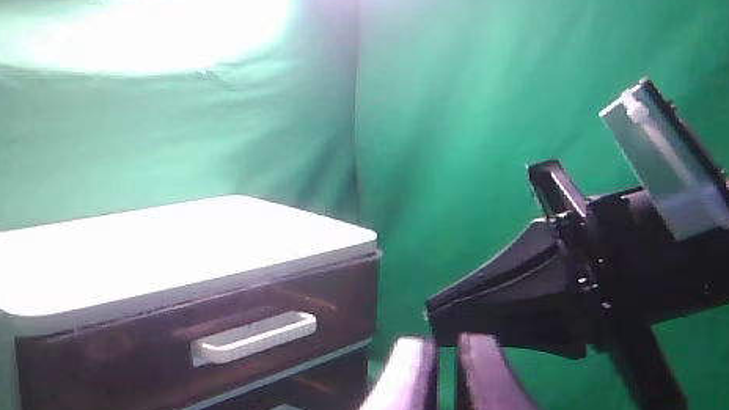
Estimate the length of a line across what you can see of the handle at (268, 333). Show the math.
Physical size ≈ 10.1 cm
Edges: (193, 357), (314, 319)
Size in the image = √((314 - 193)² + (357 - 319)²) = 127 px
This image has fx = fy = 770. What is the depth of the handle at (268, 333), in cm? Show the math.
Depth = focal length · physical size / size in the image = 770 · 10.1 / 127 = 61.2 cm
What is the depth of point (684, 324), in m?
0.774
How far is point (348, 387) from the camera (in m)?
0.741
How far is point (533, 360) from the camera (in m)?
0.884
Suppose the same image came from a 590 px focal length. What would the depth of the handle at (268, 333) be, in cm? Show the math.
Depth = focal length · physical size / size in the image = 590 · 10.1 / 127 = 46.9 cm
